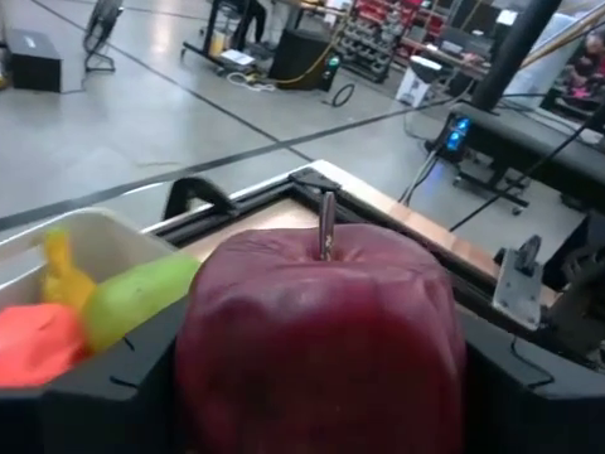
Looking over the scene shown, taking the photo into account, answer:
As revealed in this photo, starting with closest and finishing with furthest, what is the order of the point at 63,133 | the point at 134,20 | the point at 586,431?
the point at 586,431, the point at 63,133, the point at 134,20

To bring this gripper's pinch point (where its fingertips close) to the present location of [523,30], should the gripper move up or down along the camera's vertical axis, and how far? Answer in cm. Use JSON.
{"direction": "up", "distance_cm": 35.6}

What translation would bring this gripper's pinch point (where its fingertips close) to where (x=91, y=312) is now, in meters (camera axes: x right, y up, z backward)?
(-0.110, -0.024, -0.092)

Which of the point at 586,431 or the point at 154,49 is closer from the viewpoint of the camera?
the point at 586,431

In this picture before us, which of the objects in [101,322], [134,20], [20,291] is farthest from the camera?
[134,20]

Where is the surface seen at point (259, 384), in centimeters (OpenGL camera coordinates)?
(-0.7, -2.5, -6.4)

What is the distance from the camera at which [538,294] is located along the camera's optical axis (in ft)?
1.75

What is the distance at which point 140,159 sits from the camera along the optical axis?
2219mm

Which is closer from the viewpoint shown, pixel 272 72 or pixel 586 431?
pixel 586 431

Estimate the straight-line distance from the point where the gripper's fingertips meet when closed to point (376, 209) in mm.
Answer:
491

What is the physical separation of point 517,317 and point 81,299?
439 mm

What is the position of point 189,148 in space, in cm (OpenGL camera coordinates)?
(-71.4, 49.6, -252.9)

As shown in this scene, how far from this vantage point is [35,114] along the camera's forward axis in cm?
224.5

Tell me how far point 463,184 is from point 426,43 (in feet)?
5.52

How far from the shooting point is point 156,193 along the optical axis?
201.7 cm

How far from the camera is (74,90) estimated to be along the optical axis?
267.2 cm

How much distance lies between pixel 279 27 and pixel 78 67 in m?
1.92

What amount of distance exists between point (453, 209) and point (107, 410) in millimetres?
3259

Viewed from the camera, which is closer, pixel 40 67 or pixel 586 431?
pixel 586 431

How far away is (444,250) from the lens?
0.55 m

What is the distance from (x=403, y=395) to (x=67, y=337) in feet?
0.67

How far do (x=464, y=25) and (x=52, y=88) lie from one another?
374.6 centimetres

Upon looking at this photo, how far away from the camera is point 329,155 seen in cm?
318.4

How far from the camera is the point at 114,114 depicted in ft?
8.47

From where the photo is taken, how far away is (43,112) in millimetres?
2286

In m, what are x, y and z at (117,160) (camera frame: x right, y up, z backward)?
(-1.000, 0.358, -2.132)

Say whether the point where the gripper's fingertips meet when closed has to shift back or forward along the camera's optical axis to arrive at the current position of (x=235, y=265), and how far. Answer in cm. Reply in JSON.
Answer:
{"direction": "back", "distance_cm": 2.9}
